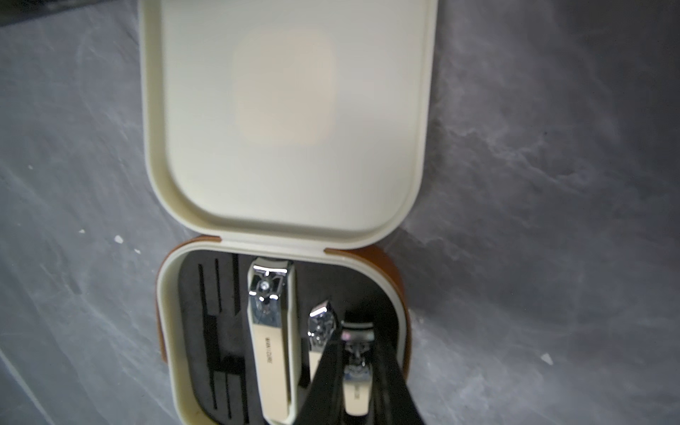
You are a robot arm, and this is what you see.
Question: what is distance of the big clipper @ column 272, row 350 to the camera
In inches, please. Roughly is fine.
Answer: 4 inches.

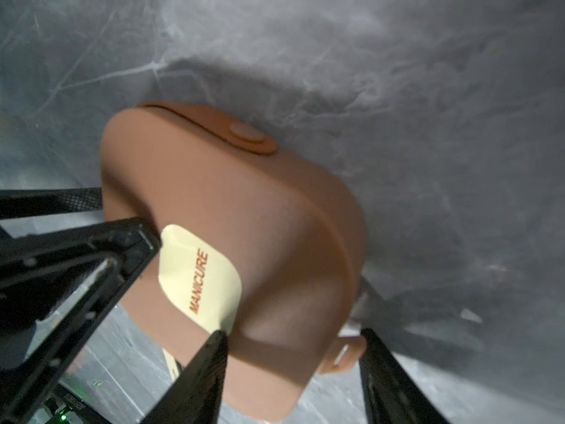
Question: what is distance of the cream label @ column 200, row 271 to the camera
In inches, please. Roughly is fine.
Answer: 3 inches.

